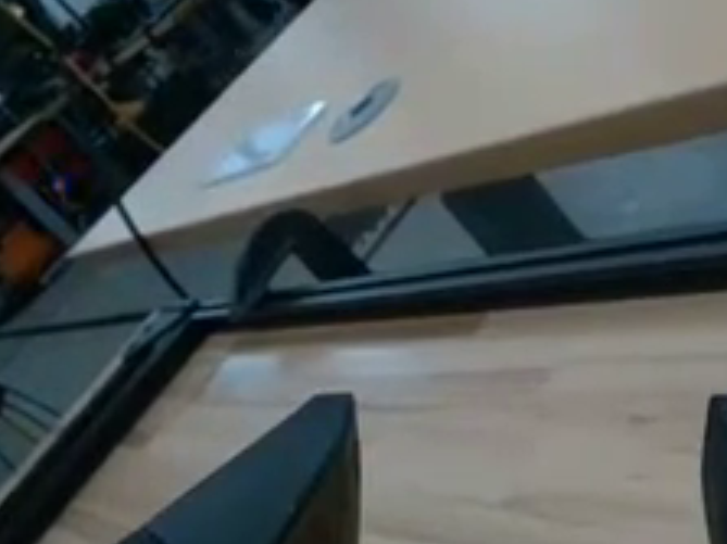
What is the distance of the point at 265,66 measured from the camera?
4.451ft

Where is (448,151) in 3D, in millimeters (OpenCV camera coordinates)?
(52, -72, 631)

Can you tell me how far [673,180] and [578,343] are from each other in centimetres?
8.5

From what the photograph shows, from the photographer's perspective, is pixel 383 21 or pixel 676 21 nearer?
pixel 676 21

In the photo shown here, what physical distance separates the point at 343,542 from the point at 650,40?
489 mm

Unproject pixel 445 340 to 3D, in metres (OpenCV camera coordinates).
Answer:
(0.043, 0.035, 0.550)

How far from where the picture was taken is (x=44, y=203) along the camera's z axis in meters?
4.47

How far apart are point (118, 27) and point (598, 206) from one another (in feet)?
11.80

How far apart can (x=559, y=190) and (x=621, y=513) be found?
0.22 meters

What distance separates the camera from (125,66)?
3841 mm

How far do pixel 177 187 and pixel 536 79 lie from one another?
609 millimetres

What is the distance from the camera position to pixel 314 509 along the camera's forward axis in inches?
3.13

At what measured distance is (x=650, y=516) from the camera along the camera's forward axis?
34.7cm

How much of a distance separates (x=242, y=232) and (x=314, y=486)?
0.84 meters

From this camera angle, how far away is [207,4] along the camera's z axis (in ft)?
12.49

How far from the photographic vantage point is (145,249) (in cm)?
109.4

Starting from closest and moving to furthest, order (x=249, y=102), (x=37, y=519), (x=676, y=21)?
(x=676, y=21)
(x=37, y=519)
(x=249, y=102)

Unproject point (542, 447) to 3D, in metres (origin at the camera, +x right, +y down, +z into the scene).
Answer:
(0.072, 0.070, 0.419)

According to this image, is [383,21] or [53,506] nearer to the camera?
[53,506]

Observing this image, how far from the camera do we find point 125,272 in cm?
118.8

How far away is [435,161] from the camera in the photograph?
0.64 m

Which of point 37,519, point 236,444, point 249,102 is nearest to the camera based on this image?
point 236,444

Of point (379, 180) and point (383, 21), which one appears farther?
point (383, 21)
